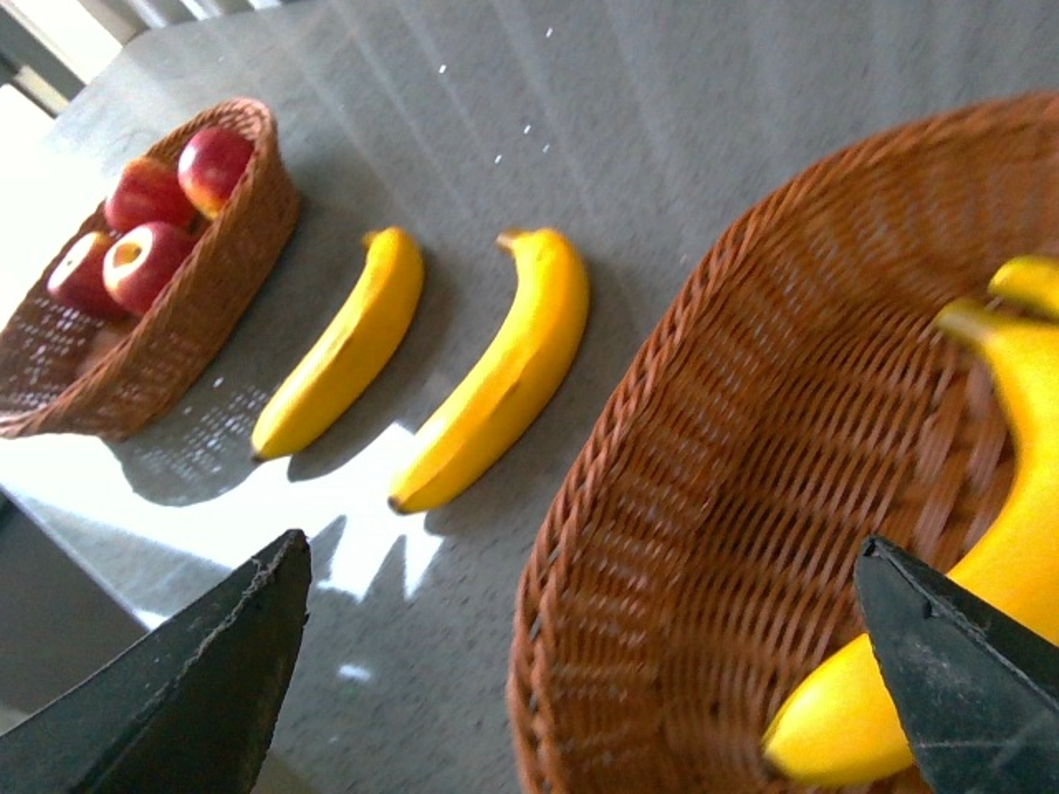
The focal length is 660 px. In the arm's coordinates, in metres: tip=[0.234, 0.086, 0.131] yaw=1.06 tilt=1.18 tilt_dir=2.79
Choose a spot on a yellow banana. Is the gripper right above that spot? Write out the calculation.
Yellow banana: pixel (520, 371)
Where the gripper would land: (727, 733)
Gap right in the picture: about -0.067 m
Gap up in the picture: about 0.156 m
Picture right, in the arm's axes = (cos(yaw), sin(yaw)) = (cos(1.06), sin(1.06)) = (0.489, 0.872)
Picture up, in the arm's axes = (-sin(yaw), cos(yaw)) = (-0.872, 0.489)
Move = gap right * picture right + gap up * picture up = -0.067 * (0.489, 0.872) + 0.156 * (-0.872, 0.489) = (-0.169, 0.018) m
New position = tip + move = (0.234, 0.086) + (-0.169, 0.018) = (0.065, 0.104) m
Length of the move = sqrt((-0.169)^2 + 0.018^2) = 0.170 m
Lined up (within 0.02 m)? 0.170 >= 0.02, so no
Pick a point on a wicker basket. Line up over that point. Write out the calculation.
Wicker basket: pixel (177, 338)
Where the gripper would land: (727, 733)
Gap right in the picture: about -0.324 m
Gap up in the picture: about 0.260 m
Picture right, in the arm's axes = (cos(yaw), sin(yaw)) = (cos(1.06), sin(1.06)) = (0.489, 0.872)
Picture up, in the arm's axes = (-sin(yaw), cos(yaw)) = (-0.872, 0.489)
Move = gap right * picture right + gap up * picture up = -0.324 * (0.489, 0.872) + 0.260 * (-0.872, 0.489) = (-0.385, -0.155) m
New position = tip + move = (0.234, 0.086) + (-0.385, -0.155) = (-0.151, -0.069) m
Length of the move = sqrt((-0.385)^2 + (-0.155)^2) = 0.415 m
Lined up before moving (within 0.02 m)? 0.415 >= 0.02, so no
